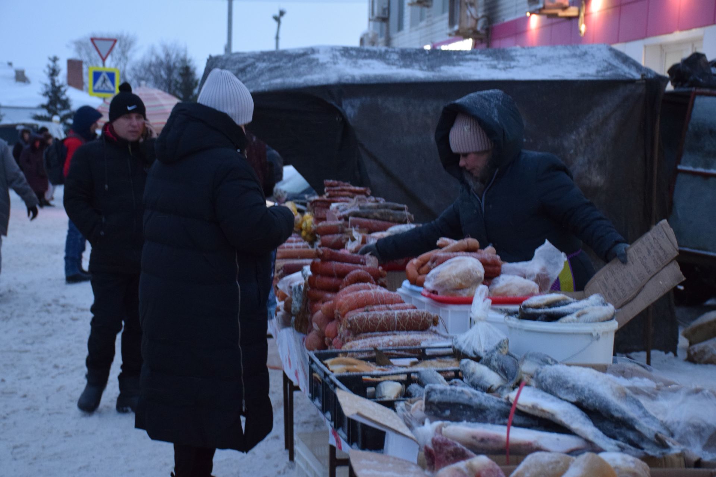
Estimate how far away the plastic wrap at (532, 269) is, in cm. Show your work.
Edges: (504, 263), (549, 291)
Actual size ≈ 24.9 cm
Size in the image = sqrt((549 - 504)^2 + (291 - 263)^2) = 53 px
Focal length ≈ 700 px
Distance from the camera = focal length * actual size / size in the image = 700 * 24.9 / 53 = 328.9 cm
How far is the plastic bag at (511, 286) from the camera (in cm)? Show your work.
Edges: (488, 286), (538, 286)
Actual size ≈ 21.8 cm
Size in the image = 538 - 488 = 50 px
Distance from the camera = focal length * actual size / size in the image = 700 * 21.8 / 50 = 305.2 cm
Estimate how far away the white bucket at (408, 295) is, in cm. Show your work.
Edges: (396, 291), (424, 306)
Actual size ≈ 15.9 cm
Size in the image = sqrt((424 - 396)^2 + (306 - 291)^2) = 32 px
Distance from the camera = focal length * actual size / size in the image = 700 * 15.9 / 32 = 347.8 cm
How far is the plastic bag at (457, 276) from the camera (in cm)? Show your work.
Edges: (425, 277), (483, 277)
Actual size ≈ 25.5 cm
Size in the image = 483 - 425 = 58 px
Distance from the camera = focal length * actual size / size in the image = 700 * 25.5 / 58 = 307.8 cm
